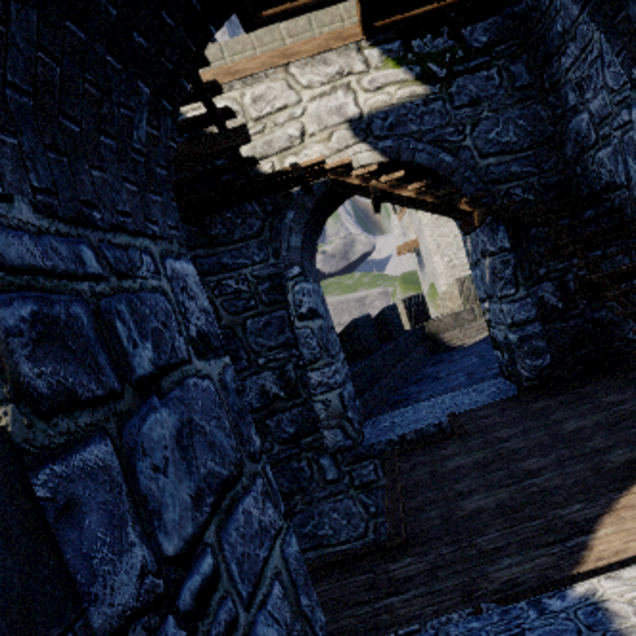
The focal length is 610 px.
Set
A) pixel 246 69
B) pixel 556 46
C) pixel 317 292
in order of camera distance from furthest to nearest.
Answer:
pixel 317 292 > pixel 246 69 > pixel 556 46

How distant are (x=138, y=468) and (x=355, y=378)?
9.66 m

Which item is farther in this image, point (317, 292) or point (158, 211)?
point (317, 292)

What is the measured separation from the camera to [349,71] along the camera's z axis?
31.7ft

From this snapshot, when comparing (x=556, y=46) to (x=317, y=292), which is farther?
(x=317, y=292)

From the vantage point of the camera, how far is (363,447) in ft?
32.2

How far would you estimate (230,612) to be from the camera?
2546mm

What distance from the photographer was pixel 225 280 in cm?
995

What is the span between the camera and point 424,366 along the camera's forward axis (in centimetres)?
1731

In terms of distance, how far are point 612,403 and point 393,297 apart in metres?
64.7

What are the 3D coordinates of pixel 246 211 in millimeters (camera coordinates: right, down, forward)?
(-998, -1559, 9883)

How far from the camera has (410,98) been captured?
31.4 feet

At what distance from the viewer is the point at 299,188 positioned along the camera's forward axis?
31.9 feet

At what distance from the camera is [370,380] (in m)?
12.7

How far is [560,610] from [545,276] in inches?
268

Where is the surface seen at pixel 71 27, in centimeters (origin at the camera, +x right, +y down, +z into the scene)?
(-90, -108, 266)

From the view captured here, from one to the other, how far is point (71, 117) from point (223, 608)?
2056 mm

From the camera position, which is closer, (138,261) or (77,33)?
(77,33)

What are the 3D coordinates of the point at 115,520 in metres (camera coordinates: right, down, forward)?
(-0.62, 0.65, 1.99)

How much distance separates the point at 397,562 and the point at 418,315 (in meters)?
15.1

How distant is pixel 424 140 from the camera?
9.57 meters

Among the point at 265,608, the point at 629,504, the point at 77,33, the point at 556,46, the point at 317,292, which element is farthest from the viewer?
the point at 317,292

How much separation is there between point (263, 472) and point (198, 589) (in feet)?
4.66
